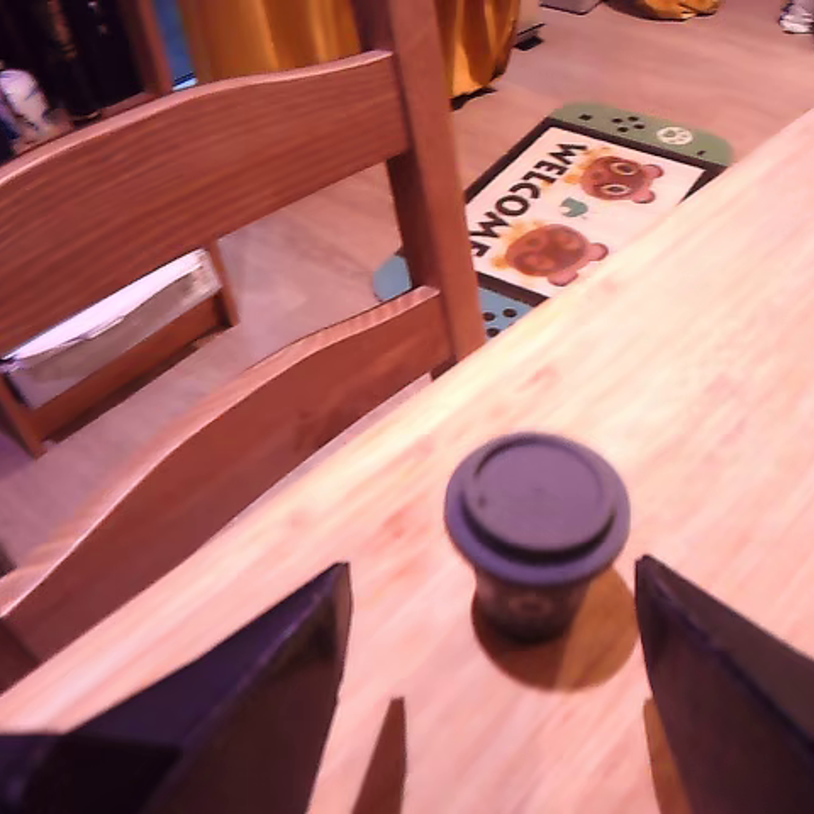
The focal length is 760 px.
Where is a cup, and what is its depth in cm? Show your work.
Position in the image: (540, 512)
Endpoints: (453, 477), (596, 574)
Size in the image = √((596 − 453)² + (574 − 477)²) = 173 px
Real size ≈ 3.4 cm
Depth = focal length × real size / size in the image = 760 × 3.4 / 173 = 14.9 cm
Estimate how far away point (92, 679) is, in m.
0.17
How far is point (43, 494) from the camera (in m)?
1.09
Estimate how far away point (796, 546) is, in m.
0.19
